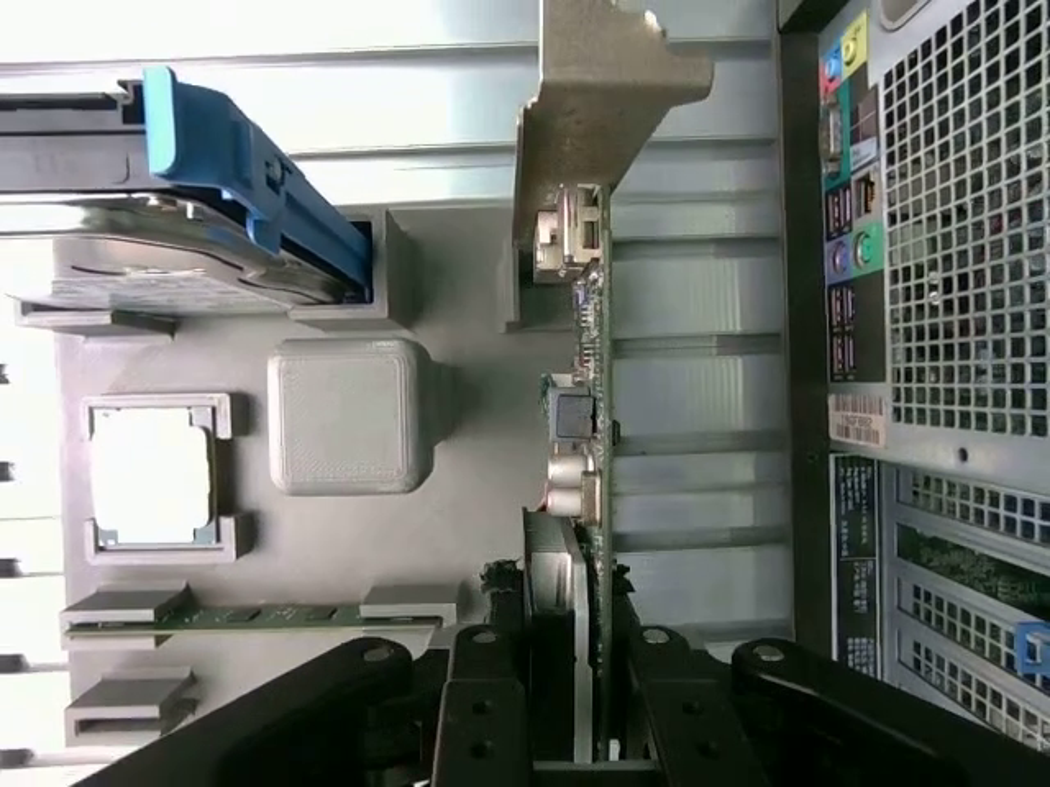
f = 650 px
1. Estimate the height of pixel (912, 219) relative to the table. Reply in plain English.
It's 69mm up.
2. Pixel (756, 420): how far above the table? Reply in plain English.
Its height is 0mm.
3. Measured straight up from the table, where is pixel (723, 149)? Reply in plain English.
It's 0mm up.
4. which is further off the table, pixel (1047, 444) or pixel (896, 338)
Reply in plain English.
It's pixel (1047, 444).
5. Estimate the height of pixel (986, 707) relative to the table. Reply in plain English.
Its height is 71mm.
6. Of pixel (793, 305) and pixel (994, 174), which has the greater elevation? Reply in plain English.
It's pixel (994, 174).
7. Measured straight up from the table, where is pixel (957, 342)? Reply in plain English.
It's 87mm up.
